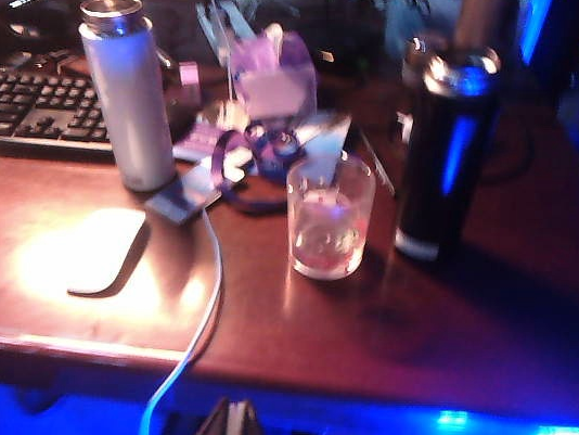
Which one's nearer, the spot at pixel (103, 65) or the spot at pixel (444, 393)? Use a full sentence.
In this photo, of the spot at pixel (103, 65) and the spot at pixel (444, 393), the one closer to the camera is the spot at pixel (444, 393).
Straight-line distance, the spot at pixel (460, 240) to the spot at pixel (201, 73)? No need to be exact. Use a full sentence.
The spot at pixel (201, 73) lies at a distance from the spot at pixel (460, 240) of about 50 centimeters.
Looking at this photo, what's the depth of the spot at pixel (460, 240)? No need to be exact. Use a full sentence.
In camera coordinates, the spot at pixel (460, 240) has a depth of 51 centimeters.
